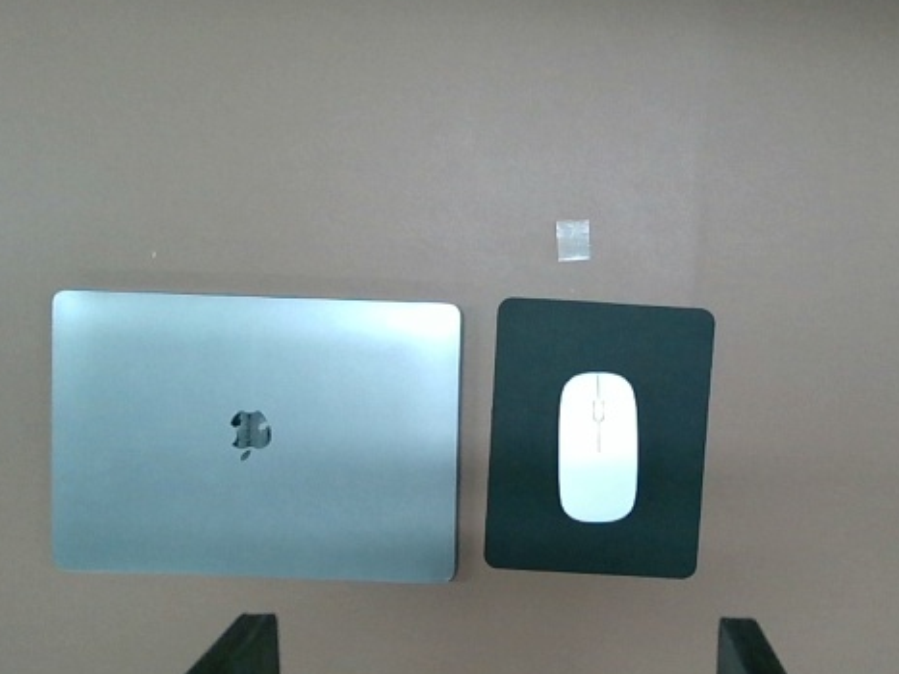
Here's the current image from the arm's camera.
Q1. For the TCP to reach the small tape square located at x=572, y=233, what translation is needed in the TCP frame (centimetres)? A rough figure will do.
A1. 3 cm right, 12 cm up, 40 cm forward

Q2. the silver laptop located at x=243, y=436 less than 90 cm from the end effector fingertips
(Y/N)
A2. Y

Q3. Teleop check — nudging the hand 16 cm forward, would it still be short of the mouse located at x=599, y=413? (Y/N)
A3. Y

Q4. Would you need to slide right to line up with the mouse located at x=599, y=413? (Y/N)
A4. Y

